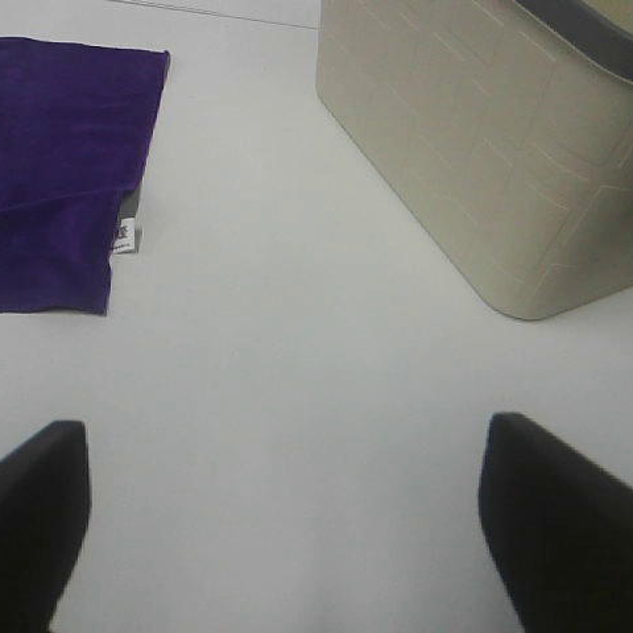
How far is the small white tag displaced sideways from the gripper fingers? Use centimeters.
10.4 centimetres left

Question for the scene: gripper goes 83 centimetres ahead in its facing direction — is the small white tag still beyond it?
no

